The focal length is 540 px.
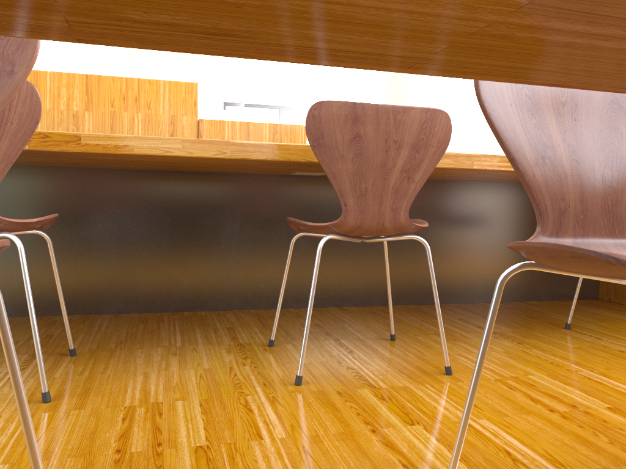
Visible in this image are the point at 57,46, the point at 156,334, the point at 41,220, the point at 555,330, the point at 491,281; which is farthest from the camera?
the point at 57,46

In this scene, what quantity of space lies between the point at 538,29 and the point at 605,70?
0.45 feet

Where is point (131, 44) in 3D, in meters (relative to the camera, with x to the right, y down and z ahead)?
(-0.13, -0.14, 0.40)

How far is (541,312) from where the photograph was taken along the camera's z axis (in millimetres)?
2302

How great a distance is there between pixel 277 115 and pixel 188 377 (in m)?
5.94

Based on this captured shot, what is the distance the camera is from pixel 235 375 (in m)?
1.39

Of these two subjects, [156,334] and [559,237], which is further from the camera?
[156,334]

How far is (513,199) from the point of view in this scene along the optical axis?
2518mm

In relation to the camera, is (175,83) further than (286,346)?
Yes

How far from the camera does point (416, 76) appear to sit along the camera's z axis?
106 inches

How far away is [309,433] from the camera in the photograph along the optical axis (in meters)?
1.05

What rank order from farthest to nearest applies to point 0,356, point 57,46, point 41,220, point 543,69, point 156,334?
point 57,46 → point 156,334 → point 0,356 → point 41,220 → point 543,69

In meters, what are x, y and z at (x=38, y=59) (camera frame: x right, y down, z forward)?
(-2.20, -1.40, 4.34)

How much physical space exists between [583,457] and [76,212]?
1795 mm

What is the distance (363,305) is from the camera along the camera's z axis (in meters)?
2.35

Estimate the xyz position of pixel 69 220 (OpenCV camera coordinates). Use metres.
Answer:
(-0.91, -0.05, 2.02)

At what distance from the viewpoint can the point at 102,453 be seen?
37.2 inches

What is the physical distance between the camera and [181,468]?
90 cm

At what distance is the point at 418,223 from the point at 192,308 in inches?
41.4

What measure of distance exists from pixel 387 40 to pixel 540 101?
1.81ft

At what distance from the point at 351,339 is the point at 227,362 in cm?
46

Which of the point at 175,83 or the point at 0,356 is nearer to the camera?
the point at 0,356

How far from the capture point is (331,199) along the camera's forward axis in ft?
7.50
